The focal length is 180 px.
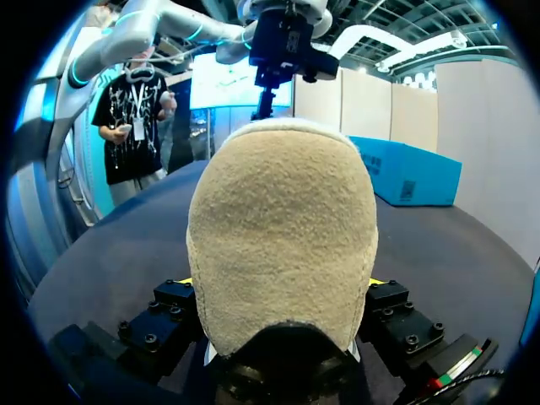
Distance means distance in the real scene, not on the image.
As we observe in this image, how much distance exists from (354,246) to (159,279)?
18.2 cm

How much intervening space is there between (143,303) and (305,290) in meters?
0.16

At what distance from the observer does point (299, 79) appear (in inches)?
60.68

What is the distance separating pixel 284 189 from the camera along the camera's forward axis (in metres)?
0.06

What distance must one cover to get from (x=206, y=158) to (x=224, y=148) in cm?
225.2

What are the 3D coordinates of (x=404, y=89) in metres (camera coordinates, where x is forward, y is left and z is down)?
(1.546, -1.640, -1.585)

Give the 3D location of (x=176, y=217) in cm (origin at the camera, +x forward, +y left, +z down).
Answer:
(26.6, 18.0, 1.7)

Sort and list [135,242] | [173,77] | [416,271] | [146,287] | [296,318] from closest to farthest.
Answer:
[296,318], [146,287], [416,271], [135,242], [173,77]

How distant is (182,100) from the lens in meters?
1.72

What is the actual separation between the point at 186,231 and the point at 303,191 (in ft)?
0.75

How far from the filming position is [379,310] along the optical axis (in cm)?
6.2

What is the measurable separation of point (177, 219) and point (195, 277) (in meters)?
0.24

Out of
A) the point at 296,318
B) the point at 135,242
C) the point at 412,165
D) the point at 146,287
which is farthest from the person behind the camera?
the point at 412,165

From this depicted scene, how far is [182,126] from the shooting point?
186.7cm

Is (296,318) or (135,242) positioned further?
(135,242)

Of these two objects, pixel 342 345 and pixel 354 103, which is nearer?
pixel 342 345

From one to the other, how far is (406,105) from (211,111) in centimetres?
250.9

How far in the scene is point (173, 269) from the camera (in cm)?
15.7

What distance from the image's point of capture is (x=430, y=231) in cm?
23.9

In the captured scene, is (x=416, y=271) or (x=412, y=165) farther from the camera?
(x=412, y=165)

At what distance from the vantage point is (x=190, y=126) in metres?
1.88

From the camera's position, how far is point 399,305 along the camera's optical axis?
0.201ft

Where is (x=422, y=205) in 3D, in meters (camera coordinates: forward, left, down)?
(0.352, -0.360, -0.005)
